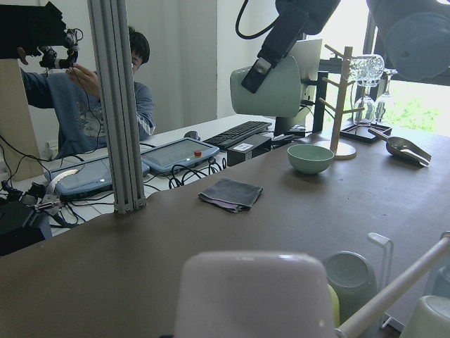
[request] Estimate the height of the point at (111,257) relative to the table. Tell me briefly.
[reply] Measured up from the table, the point at (111,257) is at 0.0 inches.
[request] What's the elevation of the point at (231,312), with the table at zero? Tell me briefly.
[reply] Measured up from the table, the point at (231,312) is at 13.0 inches.
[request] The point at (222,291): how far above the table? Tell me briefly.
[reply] Relative to the table, the height of the point at (222,291) is 13.1 inches.
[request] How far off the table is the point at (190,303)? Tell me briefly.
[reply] The point at (190,303) is 12.9 inches above the table.
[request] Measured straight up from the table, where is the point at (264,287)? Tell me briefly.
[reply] The point at (264,287) is 13.2 inches above the table.
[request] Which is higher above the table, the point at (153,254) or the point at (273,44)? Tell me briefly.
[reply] Of the point at (153,254) and the point at (273,44), the point at (273,44) is higher.
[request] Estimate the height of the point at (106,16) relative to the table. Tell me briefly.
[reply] Relative to the table, the height of the point at (106,16) is 15.8 inches.
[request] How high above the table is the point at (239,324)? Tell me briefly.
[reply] Measured up from the table, the point at (239,324) is at 13.0 inches.
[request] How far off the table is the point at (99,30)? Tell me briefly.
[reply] Relative to the table, the height of the point at (99,30) is 14.9 inches.
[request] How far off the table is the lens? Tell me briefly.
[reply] The camera is 15.5 inches above the table.
